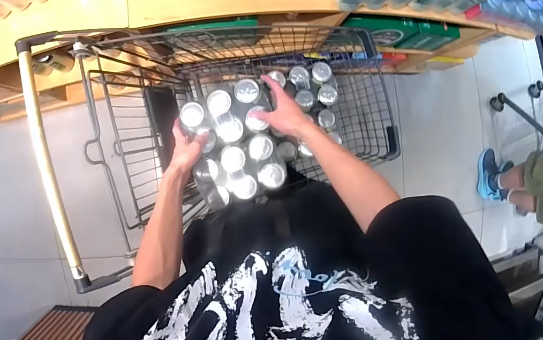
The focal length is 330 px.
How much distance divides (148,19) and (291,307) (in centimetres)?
63.1

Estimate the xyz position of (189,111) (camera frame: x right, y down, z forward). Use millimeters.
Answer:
(-176, -129, 697)

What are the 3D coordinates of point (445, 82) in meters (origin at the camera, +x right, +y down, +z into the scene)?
(0.914, -0.451, 1.489)

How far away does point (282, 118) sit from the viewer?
0.62m

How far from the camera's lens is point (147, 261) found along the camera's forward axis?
1.438ft

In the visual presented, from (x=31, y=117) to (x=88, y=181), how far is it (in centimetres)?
93.3

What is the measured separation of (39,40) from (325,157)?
0.56m

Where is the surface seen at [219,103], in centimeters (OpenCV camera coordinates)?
(-11.1, -14.7, 70.3)

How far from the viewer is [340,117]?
1.01 metres

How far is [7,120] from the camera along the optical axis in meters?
1.14

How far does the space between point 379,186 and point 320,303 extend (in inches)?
7.34

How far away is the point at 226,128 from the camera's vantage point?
0.70 m

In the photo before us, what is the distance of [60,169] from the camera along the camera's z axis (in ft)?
3.98

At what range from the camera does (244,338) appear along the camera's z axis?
284mm

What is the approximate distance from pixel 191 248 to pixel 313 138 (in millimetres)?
280

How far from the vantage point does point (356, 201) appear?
0.45 meters

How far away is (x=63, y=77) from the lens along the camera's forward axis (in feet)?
3.10

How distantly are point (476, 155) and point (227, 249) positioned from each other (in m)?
1.56
